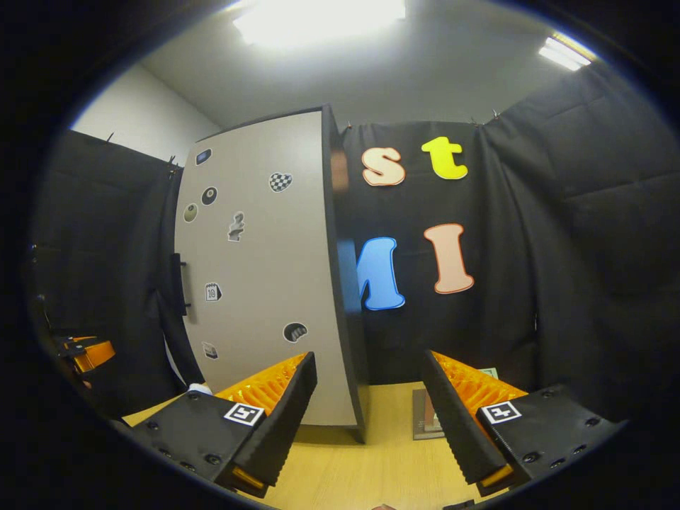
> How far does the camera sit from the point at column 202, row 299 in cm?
42.1cm
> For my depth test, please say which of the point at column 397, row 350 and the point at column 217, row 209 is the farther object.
the point at column 397, row 350
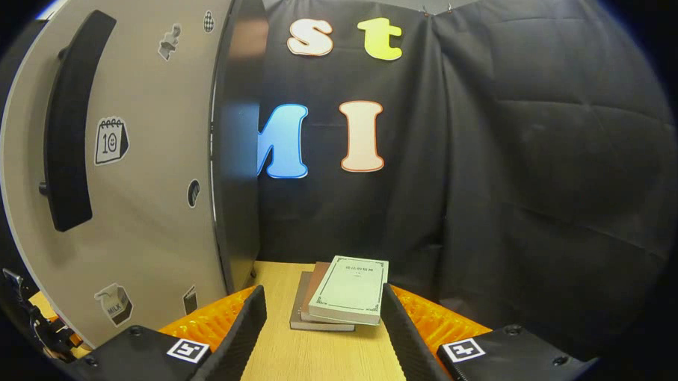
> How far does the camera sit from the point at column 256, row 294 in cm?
12.6cm
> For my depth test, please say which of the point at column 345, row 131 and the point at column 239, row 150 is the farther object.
the point at column 345, row 131
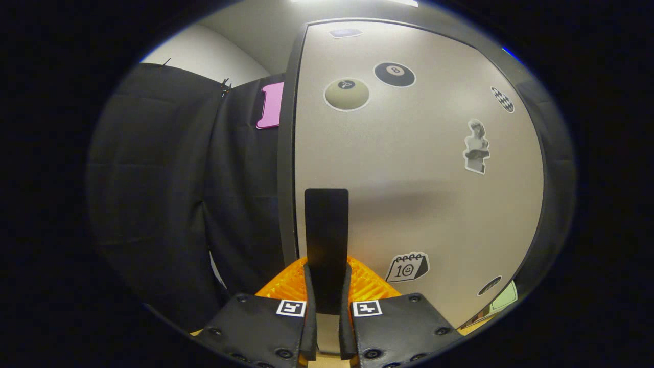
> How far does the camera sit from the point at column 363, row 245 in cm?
14.3cm
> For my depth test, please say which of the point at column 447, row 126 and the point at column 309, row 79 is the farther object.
the point at column 309, row 79
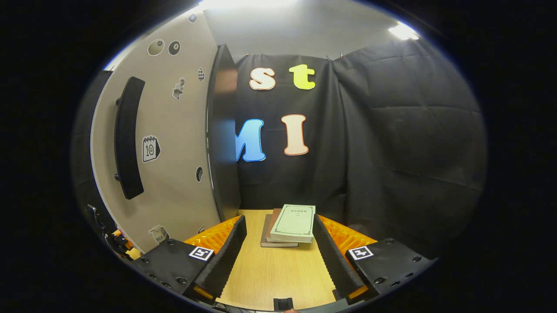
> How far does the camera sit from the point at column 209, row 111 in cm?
34.9cm
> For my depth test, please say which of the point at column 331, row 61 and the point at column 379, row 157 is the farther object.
the point at column 331, row 61
